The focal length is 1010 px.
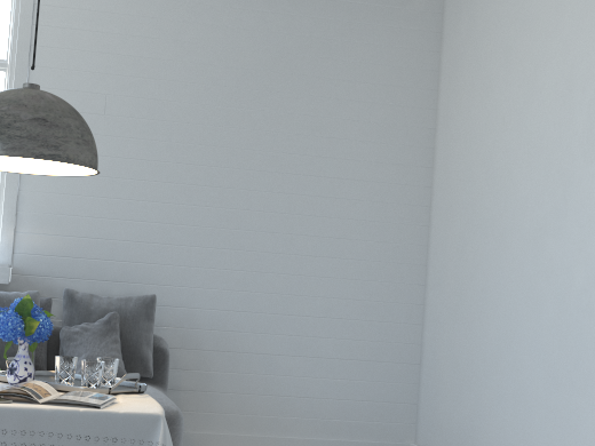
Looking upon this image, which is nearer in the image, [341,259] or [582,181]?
[582,181]

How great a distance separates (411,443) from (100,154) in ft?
10.3

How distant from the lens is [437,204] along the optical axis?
761 cm

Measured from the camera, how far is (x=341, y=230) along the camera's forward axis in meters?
7.58

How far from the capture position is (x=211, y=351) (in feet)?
23.9

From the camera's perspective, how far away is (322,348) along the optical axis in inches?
295

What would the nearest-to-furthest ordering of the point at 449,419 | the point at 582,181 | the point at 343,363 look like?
the point at 582,181 < the point at 449,419 < the point at 343,363

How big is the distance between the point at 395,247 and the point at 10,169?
157 inches

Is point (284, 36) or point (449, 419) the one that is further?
point (284, 36)

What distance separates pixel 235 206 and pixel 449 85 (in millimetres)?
1812

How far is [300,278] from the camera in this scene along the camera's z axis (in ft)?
24.5

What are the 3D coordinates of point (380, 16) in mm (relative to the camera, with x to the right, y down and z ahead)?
(617, -1553, 7744)

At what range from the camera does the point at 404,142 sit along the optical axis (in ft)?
25.4

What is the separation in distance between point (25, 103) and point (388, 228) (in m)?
4.28

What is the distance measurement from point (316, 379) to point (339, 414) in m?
0.31

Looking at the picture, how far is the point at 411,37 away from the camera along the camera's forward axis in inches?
307

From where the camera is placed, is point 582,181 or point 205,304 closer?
point 582,181

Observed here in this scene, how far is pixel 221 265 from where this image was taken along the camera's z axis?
734 centimetres

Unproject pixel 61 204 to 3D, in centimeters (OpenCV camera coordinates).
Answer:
(-167, -13, 707)

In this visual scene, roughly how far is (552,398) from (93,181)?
135 inches

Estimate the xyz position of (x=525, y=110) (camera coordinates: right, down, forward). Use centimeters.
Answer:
(139, -69, 637)

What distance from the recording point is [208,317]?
7.30m

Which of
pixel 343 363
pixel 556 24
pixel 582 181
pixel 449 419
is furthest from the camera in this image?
pixel 343 363
